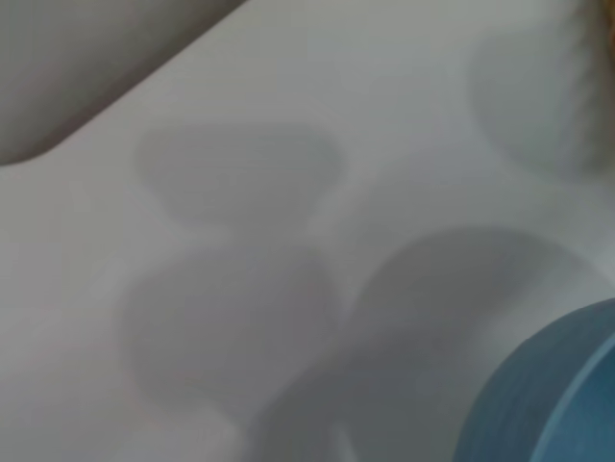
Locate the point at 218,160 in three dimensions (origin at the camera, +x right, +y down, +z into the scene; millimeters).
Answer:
(-44, -39, 309)

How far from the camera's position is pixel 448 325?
11.29 inches

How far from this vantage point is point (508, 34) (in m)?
0.325

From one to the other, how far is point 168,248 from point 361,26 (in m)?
0.162

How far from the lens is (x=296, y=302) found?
29.0 cm

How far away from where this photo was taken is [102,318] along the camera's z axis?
0.290 m

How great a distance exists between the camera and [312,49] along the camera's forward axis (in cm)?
32.4

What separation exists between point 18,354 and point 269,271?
0.127 meters

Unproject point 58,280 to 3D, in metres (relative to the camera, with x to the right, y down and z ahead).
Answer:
(-0.121, 0.023, 0.294)

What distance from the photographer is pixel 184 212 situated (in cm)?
30.2

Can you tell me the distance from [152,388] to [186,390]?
0.054ft

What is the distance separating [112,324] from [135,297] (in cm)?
1.6

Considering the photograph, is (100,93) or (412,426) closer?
(412,426)

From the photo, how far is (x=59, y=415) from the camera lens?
0.279 meters

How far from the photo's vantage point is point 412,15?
32.8cm

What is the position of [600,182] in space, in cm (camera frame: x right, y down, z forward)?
(15.3, -2.6, 30.3)

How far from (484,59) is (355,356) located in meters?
0.175

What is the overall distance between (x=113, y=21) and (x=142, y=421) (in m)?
0.202

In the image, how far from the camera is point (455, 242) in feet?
0.974
